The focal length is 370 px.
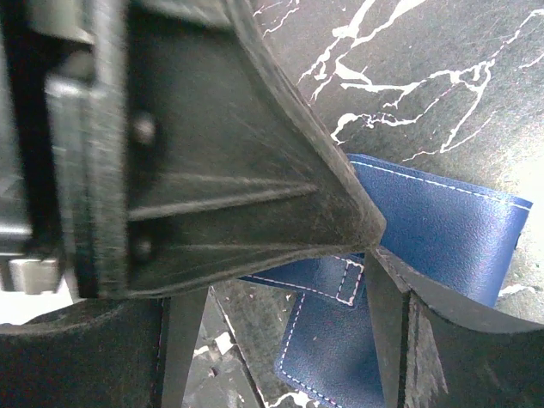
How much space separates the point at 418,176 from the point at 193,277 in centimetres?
9.4

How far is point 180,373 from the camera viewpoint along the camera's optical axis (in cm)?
11.3

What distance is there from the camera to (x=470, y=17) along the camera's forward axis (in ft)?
0.49

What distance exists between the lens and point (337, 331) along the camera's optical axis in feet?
0.50

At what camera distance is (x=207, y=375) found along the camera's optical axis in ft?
0.72

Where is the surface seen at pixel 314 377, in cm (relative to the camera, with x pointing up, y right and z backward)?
(-7.4, 1.8, -15.7)

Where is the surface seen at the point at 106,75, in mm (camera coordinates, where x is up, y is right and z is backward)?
(22, -27, -65)

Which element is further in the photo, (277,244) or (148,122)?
(277,244)

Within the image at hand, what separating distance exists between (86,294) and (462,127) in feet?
0.48

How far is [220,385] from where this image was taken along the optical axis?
21.4 centimetres

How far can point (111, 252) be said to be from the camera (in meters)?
0.08

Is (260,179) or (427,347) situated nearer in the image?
(427,347)

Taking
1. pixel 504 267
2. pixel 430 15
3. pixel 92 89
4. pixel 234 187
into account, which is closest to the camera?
pixel 92 89

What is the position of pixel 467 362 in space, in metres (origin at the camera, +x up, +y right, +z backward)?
(-0.025, 0.031, -0.056)

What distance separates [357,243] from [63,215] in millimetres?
79

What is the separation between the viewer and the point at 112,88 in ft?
0.22

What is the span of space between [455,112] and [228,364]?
17.6 cm

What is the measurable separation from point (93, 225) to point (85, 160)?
0.01m

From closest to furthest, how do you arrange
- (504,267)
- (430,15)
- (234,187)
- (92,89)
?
(92,89) < (234,187) < (504,267) < (430,15)

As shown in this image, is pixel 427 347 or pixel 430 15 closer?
pixel 427 347

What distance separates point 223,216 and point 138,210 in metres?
0.02

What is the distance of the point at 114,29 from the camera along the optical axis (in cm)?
6.2

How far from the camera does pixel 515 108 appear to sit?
140mm
